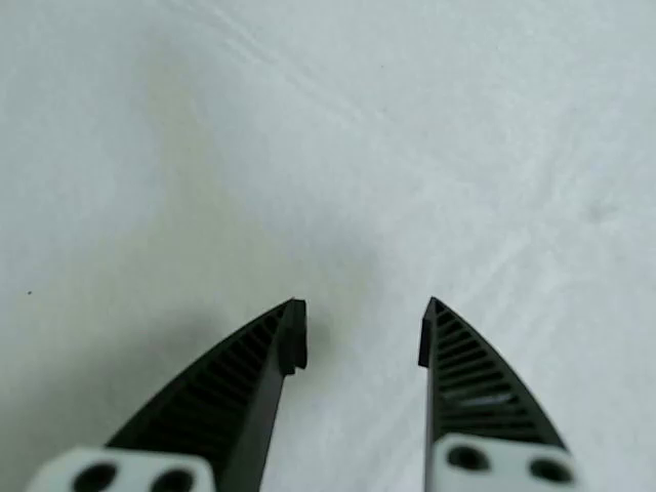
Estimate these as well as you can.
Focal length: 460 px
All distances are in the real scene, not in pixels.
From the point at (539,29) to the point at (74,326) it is 227 millimetres.
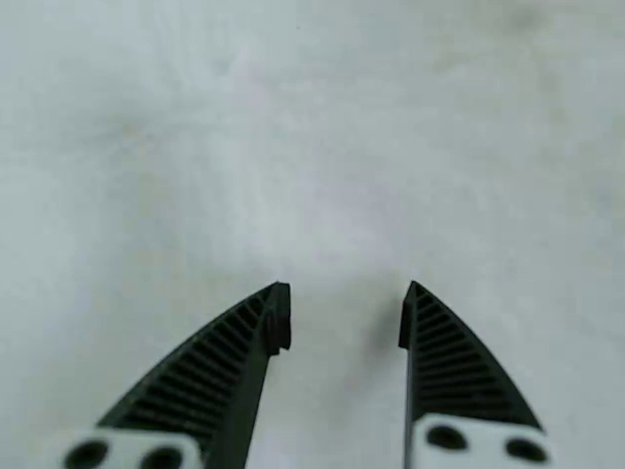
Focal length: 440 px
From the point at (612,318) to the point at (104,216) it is 174 millimetres.
